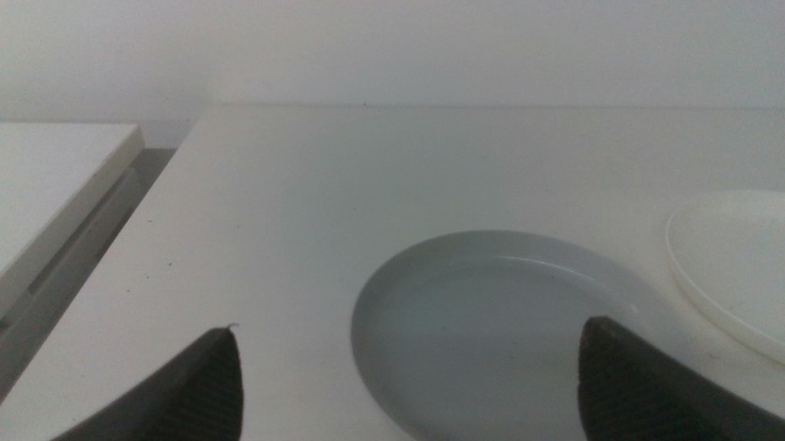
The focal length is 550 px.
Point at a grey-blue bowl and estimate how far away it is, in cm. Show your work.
Position in the image: (503, 320)
Endpoints: (351, 335), (683, 335)
Apparent size = 683 - 351 = 332 px
Physical size: about 18.2 cm
Distance = focal length * physical size / apparent size = 550 * 18.2 / 332 = 30.2 cm
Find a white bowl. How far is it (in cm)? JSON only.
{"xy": [736, 270], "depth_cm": 37.2}
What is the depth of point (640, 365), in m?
0.09
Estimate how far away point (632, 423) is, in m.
0.10
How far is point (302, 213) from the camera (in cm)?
42.7
